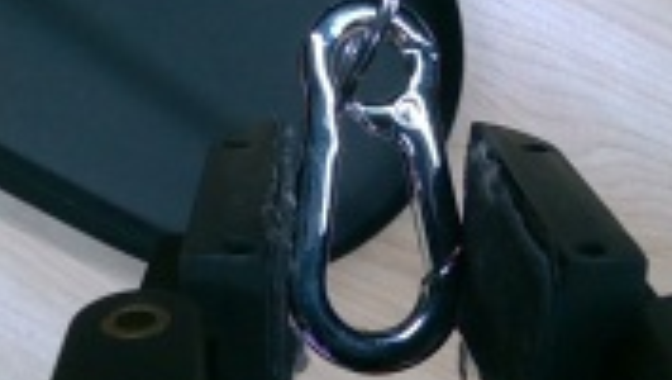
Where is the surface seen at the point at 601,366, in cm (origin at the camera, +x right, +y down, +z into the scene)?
(2.5, 1.6, 7.8)

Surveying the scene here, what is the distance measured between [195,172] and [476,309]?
0.705 ft

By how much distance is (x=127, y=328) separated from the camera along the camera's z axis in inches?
2.85

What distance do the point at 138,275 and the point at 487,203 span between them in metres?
0.226

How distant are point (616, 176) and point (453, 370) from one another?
97 millimetres

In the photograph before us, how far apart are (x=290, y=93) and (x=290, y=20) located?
27mm

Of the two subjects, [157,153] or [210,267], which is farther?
[157,153]

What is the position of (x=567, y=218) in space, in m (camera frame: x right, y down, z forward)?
(0.022, 0.003, 0.081)

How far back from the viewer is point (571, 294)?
0.247 ft

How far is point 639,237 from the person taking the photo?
321 mm

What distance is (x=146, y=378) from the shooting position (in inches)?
2.56

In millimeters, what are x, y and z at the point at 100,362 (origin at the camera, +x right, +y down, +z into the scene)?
(-19, 14, 66)

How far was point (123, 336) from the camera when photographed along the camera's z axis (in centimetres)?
7.0

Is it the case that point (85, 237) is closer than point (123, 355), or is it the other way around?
point (123, 355)

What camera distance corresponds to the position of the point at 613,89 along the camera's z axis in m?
0.319

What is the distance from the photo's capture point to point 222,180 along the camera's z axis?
0.090 m

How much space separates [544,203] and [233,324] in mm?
33

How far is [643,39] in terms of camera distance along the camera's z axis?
32.0cm

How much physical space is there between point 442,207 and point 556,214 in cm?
2.1

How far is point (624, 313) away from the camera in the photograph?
0.251ft
